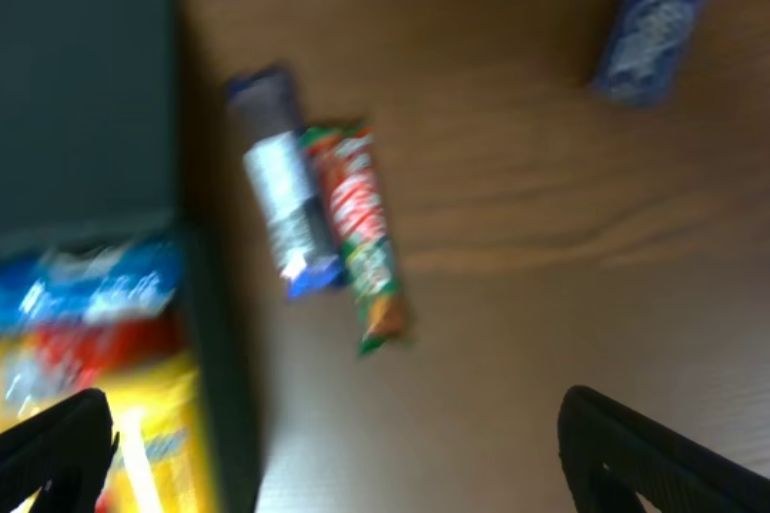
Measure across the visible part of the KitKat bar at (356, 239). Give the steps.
Actual size ≈ 13.8 cm
Edge pixels: (335, 129), (377, 346)
Size in pixels = √((377 − 335)² + (346 − 129)²) = 221 px
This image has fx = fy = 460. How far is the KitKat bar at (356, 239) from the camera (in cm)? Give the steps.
Distance = focal length × actual size / size in pixels = 460 × 13.8 / 221 = 28.7 cm
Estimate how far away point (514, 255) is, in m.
0.30
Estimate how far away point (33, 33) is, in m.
0.27
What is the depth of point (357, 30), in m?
0.29
